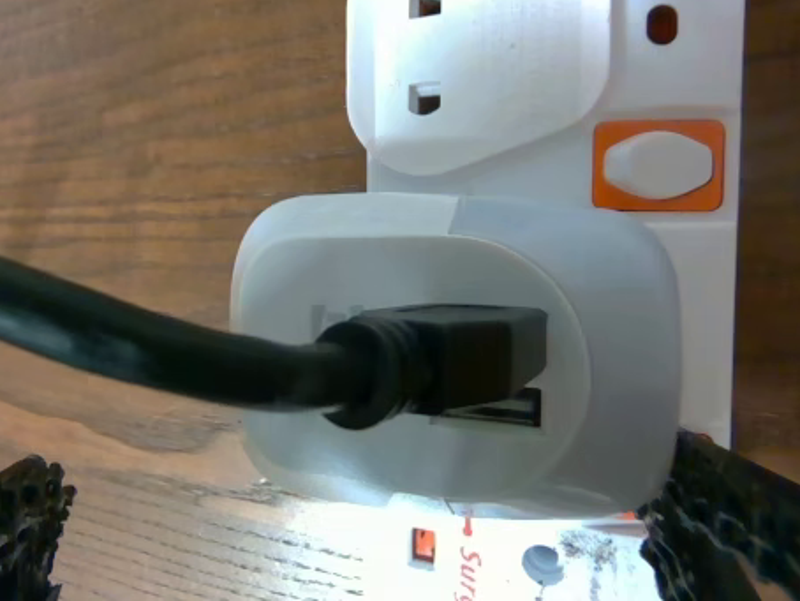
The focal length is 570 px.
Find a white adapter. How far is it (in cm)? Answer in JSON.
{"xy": [545, 80], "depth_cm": 9.9}
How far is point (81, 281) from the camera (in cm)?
18.7
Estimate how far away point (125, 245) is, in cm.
17.9
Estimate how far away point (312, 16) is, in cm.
15.0
